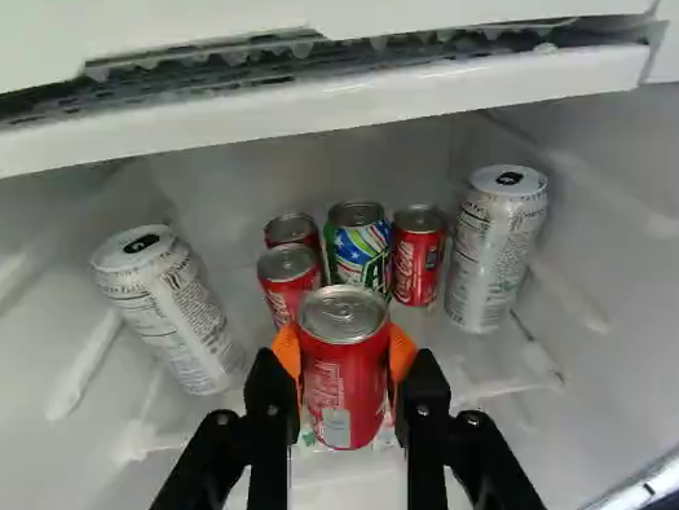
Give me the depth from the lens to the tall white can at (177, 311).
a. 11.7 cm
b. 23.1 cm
b
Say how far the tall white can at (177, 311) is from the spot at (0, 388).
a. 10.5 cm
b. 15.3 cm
a
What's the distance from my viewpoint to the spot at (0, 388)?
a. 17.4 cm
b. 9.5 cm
a
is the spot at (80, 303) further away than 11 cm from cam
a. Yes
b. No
a
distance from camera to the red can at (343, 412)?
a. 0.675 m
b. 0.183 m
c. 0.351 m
b
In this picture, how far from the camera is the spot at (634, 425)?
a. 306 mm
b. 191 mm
b
